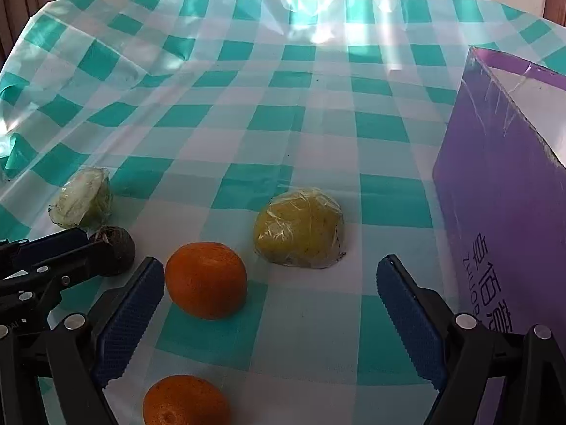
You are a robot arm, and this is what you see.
hey which is further back, the wrapped yellow fruit at (298, 228) or the green-and-white checked tablecloth at (318, 92)
Format: JSON
=> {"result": "green-and-white checked tablecloth"}
width of the wrapped yellow fruit at (298, 228) (centimetres)? Format: JSON
=> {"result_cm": 5.7}
